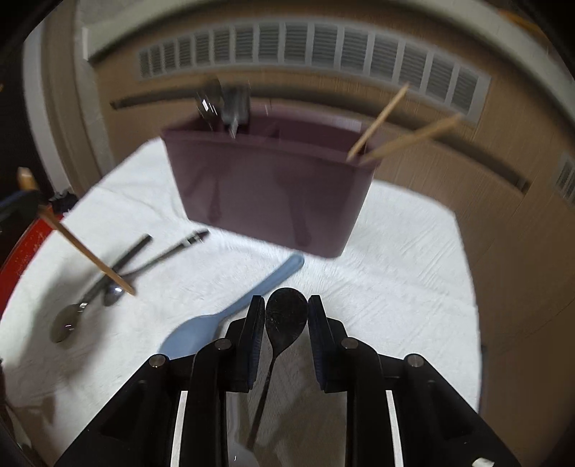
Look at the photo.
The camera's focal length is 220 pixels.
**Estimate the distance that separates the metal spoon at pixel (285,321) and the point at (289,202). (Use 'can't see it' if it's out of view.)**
0.095 m.

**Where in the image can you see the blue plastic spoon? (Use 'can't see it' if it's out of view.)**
(193,336)

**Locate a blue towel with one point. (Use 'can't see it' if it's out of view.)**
can't see it

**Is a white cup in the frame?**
No.

